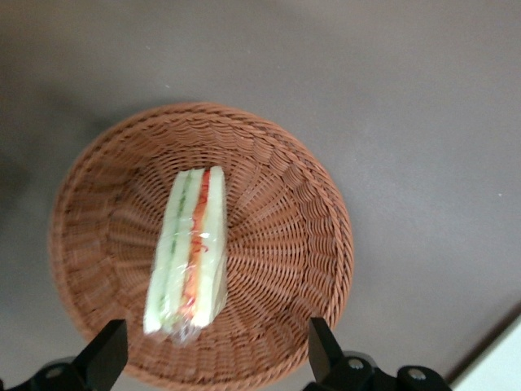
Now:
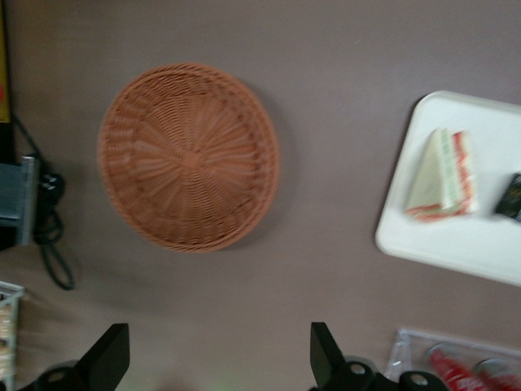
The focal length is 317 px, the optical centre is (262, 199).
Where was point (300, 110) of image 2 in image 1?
[385, 244]
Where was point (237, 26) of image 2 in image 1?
[356, 95]
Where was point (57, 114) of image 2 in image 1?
[19, 80]
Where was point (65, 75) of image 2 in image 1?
[60, 30]
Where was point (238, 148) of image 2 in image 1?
[281, 261]
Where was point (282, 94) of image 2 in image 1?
[372, 213]
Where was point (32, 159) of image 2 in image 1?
out of view
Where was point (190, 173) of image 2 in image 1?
hidden
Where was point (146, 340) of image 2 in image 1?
out of view
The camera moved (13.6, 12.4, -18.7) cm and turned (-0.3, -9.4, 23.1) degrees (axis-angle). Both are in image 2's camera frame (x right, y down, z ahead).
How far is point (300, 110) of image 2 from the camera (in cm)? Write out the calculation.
Match in image 1: (385, 244)
Lens distortion: small
Without the rotation = (385, 244) rotated by (0.3, 9.4, -23.1) degrees = (457, 179)
Disparity in x = 457 - 300 = 157 px
Pixels from centre = 457 - 262 = 195 px
Depth = (focal length * move right - pixels from centre * move ahead) / disparity = (317 * 13.6 - 195 * (-18.7)) / 157 = (4311.2 - (-3646.5)) / 157 = 7957.7 / 157 = 50.7 cm
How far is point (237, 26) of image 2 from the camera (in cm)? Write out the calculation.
Match in image 1: (356, 95)
Lens distortion: small
Without the rotation = (356, 95) rotated by (0.3, 9.4, -23.1) degrees = (362, 47)
Disparity in x = 362 - 237 = 125 px
Pixels from centre = 362 - 262 = 100 px
Depth = (focal length * move right - pixels from centre * move ahead) / disparity = (317 * 13.6 - 100 * (-18.7)) / 125 = (4311.2 - (-1870)) / 125 = 6181.2 / 125 = 49.4 cm
